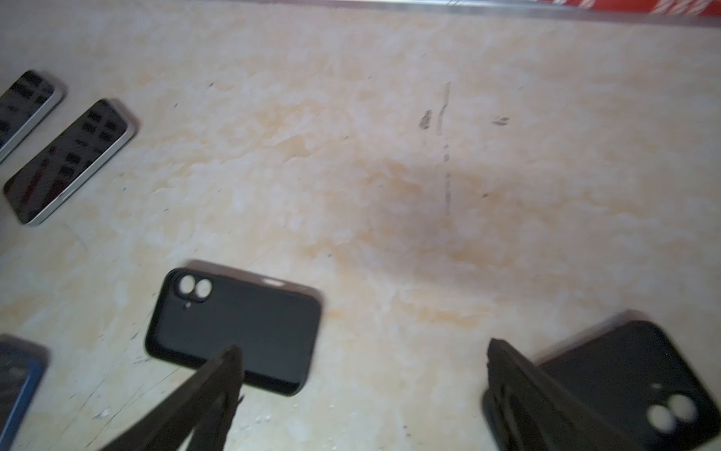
Looking at the image, how far left or right of the fingertips is the black phone case @ (264, 318) in centimeters? Digits only. Count right as positive.
Answer:
-8.9
How far away along the pointing direction is the black phone case @ (264, 318) from the gripper fingertips in centimeters? Digits only.
Answer:
10.3
